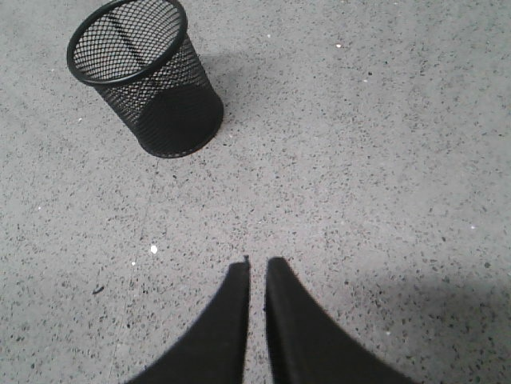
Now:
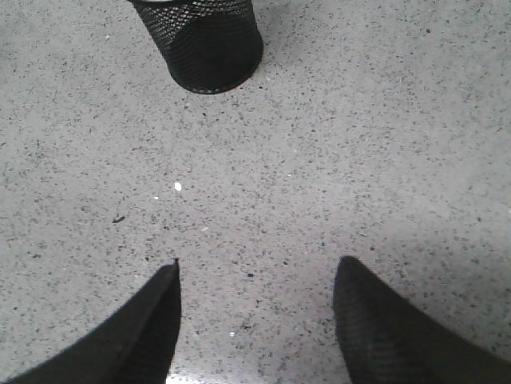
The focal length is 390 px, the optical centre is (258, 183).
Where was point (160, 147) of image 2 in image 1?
[135, 213]
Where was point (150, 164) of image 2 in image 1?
[126, 231]
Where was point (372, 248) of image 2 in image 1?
[346, 282]
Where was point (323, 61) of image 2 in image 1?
[279, 113]
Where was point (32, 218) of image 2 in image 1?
[14, 301]
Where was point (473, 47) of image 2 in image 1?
[412, 82]
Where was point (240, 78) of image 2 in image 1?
[205, 139]
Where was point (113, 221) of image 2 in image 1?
[93, 292]
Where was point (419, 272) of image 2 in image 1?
[394, 299]
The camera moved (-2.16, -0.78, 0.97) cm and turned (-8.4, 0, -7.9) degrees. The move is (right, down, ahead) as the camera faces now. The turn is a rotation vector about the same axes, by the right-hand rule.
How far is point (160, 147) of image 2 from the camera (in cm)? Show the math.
Same point in image 1: (135, 213)
Lens distortion: small
Without the rotation = (135, 213) rotated by (8.4, 0, 7.9) degrees = (136, 139)
Shift in x = 136 - 160 = -24 px
Pixels from centre = 136 - 258 = -122 px
Depth = (focal length * move right - pixels from centre * move ahead) / shift = (390 * (-2.16) - (-122) * 0.97) / (-24) = (-842.4 - (-118.34)) / (-24) = -724.06 / (-24) = 30.2 cm
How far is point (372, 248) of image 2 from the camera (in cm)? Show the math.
Same point in image 1: (346, 282)
Lens distortion: small
Without the rotation = (346, 282) rotated by (8.4, 0, 7.9) degrees = (333, 234)
Shift in x = 333 - 372 = -39 px
Pixels from centre = 333 - 258 = 75 px
Depth = (focal length * move right - pixels from centre * move ahead) / shift = (390 * (-2.16) - 75 * 0.97) / (-39) = (-842.4 - 72.75) / (-39) = -915.15 / (-39) = 23.5 cm
